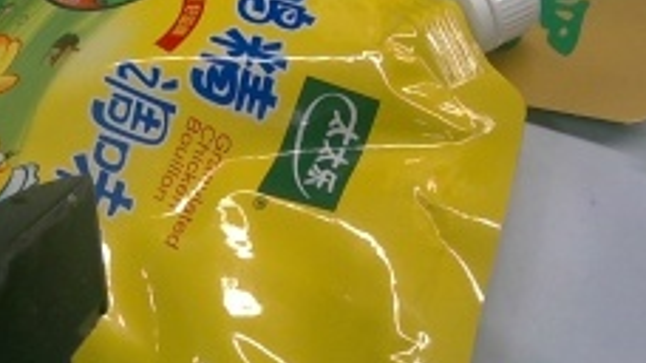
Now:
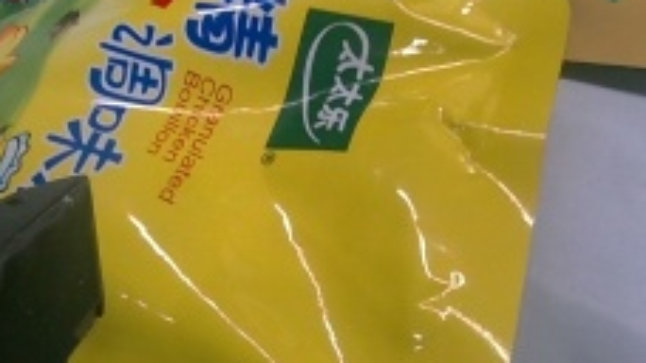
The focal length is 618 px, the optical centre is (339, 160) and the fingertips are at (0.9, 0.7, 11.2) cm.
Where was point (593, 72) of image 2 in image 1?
[544, 116]
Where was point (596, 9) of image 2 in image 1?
[548, 61]
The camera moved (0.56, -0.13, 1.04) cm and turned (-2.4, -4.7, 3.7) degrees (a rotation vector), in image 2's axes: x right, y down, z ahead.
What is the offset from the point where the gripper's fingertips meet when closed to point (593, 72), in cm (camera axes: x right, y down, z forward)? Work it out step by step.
Same point in image 1: (544, 116)
Lens distortion: small
Without the rotation = (544, 116) rotated by (2.4, 4.7, -3.7) degrees = (599, 73)
Disparity in x = 599 − 593 = 6 px, too small to triangulate
Depth by eye ≈ 15.2 cm
Right of the camera = (x − centre x) × depth / focal length = (593 − 339) × 15.2 / 618 = 6.2 cm
Down from the camera = (y − centre y) × depth / focal length = (72 − 160) × 15.2 / 618 = -2.2 cm
Offset = (right, down, depth) − fingertips = (6.2, -2.2, 15.2) − (0.9, 0.7, 11.2) = (5.3, -2.9, 4.0) cm
Is that point where the fingertips would close? no
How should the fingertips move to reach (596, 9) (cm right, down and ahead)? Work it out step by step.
Same point in image 1: (548, 61)
Lens distortion: small
Without the rotation = (548, 61) rotated by (2.4, 4.7, -3.7) degrees = (600, 15)
Disparity in y = 15 − 9 = 6 px, too small to triangulate
Depth by eye ≈ 15.6 cm
Right of the camera = (x − centre x) × depth / focal length = (596 − 339) × 15.6 / 618 = 6.5 cm
Down from the camera = (y − centre y) × depth / focal length = (9 − 160) × 15.6 / 618 = -3.8 cm
Offset = (right, down, depth) − fingertips = (6.5, -3.8, 15.6) − (0.9, 0.7, 11.2) = (5.6, -4.5, 4.4) cm
Is that point where the fingertips would close? no
